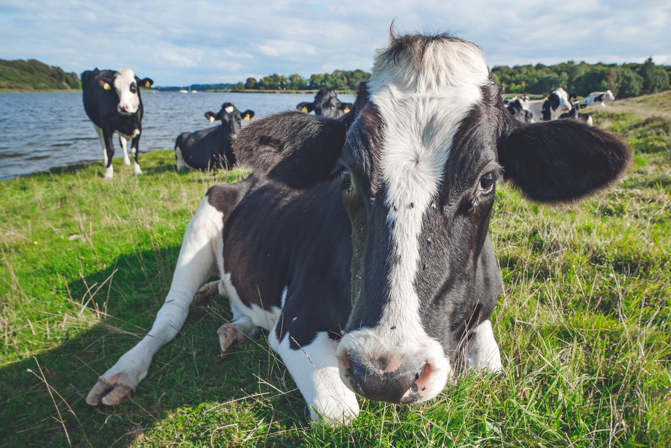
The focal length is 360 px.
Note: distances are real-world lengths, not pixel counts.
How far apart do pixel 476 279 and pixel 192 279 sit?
277 cm

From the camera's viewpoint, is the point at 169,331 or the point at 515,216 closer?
the point at 169,331

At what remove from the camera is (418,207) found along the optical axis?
1602 millimetres

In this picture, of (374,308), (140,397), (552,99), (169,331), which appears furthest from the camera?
(552,99)

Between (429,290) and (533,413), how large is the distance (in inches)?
43.0

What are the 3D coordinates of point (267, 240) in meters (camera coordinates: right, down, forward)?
(-0.63, 0.15, 3.43)

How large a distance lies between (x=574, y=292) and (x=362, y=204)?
92.4 inches

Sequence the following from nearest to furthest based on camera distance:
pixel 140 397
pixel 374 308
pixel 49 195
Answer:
pixel 374 308 → pixel 140 397 → pixel 49 195

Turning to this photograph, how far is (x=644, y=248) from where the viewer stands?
3.51m

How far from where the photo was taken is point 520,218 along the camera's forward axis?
4447 mm

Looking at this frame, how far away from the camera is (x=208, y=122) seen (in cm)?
2863

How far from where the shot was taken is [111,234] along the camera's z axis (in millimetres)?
5710

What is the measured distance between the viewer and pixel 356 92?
2421mm

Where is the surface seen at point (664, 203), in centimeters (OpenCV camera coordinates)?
(444, -27, 480)

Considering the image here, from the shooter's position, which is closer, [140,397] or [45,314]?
[140,397]

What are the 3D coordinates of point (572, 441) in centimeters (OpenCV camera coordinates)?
(121, 111, 183)

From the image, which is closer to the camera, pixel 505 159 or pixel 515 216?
pixel 505 159

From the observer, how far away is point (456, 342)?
2.10m

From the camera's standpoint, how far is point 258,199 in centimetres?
396

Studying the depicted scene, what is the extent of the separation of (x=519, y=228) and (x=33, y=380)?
5.02 meters

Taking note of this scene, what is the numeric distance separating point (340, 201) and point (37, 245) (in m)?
5.27

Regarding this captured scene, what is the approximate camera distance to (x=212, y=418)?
2.39 m

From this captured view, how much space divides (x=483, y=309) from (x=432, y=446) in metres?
0.95
